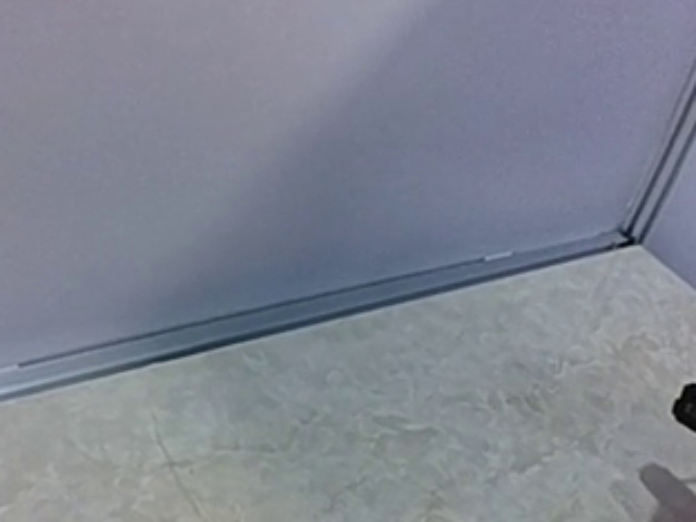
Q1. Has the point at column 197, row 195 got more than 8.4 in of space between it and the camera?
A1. yes

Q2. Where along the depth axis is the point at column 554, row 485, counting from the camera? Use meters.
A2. It's 0.522 m away.

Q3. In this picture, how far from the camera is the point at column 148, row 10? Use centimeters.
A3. Somewhere near 40.5 cm.

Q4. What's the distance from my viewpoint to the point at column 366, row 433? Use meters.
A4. 0.514 m.

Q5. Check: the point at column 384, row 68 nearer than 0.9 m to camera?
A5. yes

